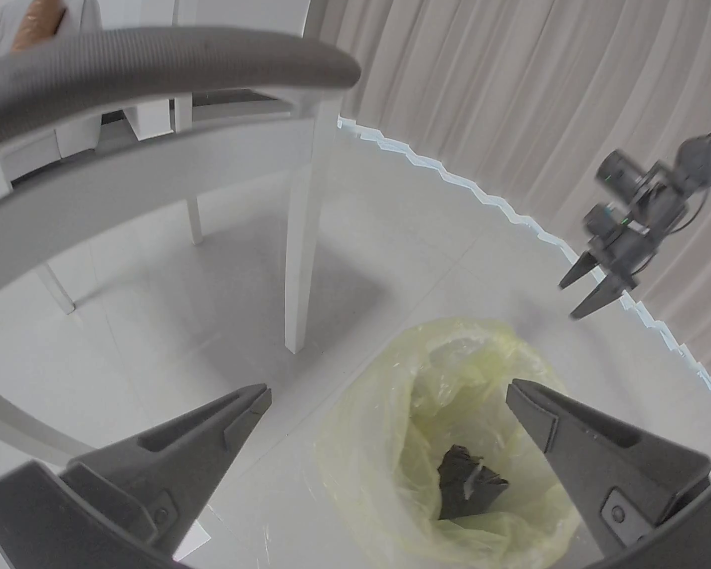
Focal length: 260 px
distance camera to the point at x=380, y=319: 22 in
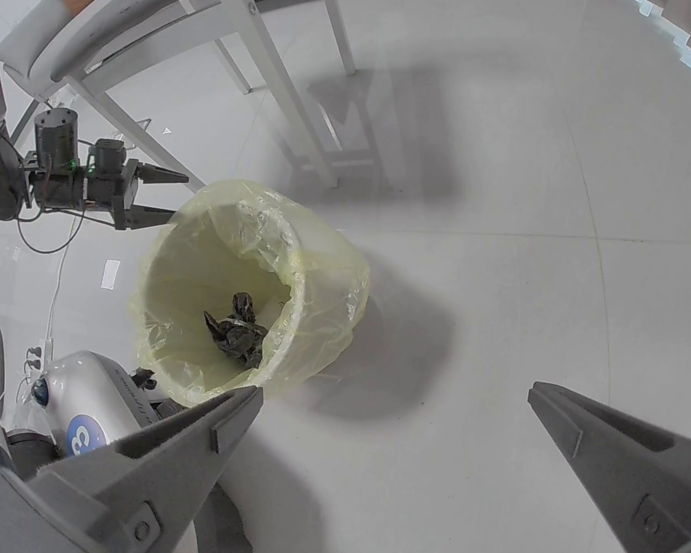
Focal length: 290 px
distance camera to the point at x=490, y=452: 15 in
